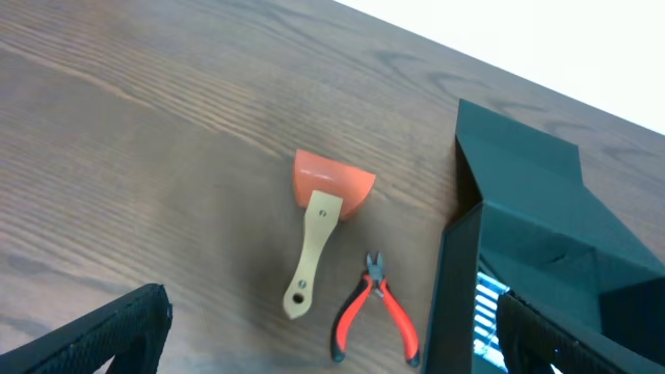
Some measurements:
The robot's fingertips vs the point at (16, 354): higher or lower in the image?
Higher
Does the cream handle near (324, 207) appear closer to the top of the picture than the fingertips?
Yes
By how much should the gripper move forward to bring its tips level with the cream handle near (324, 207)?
23.3 centimetres
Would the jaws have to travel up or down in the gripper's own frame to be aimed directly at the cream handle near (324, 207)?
Down
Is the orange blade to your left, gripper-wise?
Yes
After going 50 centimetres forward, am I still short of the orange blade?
No
